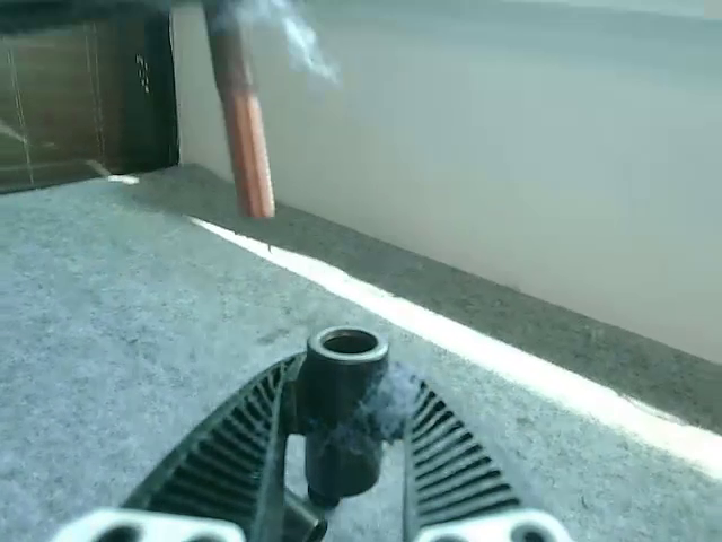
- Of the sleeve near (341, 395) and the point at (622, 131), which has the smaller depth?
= sleeve near (341, 395)
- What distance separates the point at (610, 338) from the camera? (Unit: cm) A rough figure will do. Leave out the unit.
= 44
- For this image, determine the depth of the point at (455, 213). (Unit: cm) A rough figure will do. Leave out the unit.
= 52
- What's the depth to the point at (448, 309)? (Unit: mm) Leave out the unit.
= 454
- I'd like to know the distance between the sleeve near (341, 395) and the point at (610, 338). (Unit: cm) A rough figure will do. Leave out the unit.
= 39
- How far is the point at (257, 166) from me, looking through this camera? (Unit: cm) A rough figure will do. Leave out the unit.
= 12
